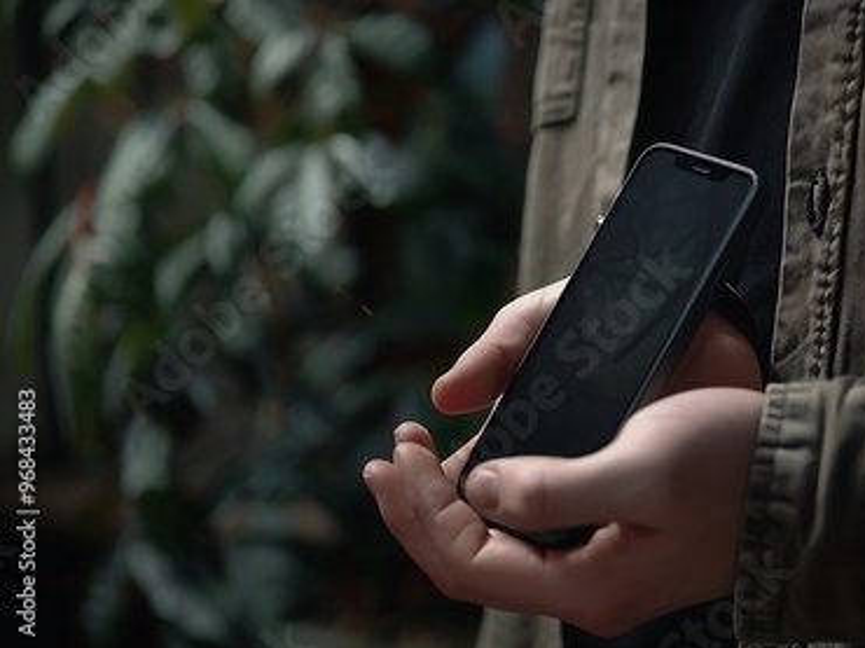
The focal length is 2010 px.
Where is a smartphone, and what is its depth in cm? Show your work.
Pixel: (620, 312)
Opposite edges: (499, 527), (718, 162)
Size in pixels = sqrt((718 - 499)**2 + (527 - 162)**2) = 426 px
Real size ~ 14.0 cm
Depth = focal length * real size / size in pixels = 2010 * 14.0 / 426 = 66.1 cm
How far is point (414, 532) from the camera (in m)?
0.62
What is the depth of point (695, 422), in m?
0.58
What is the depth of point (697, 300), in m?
0.64
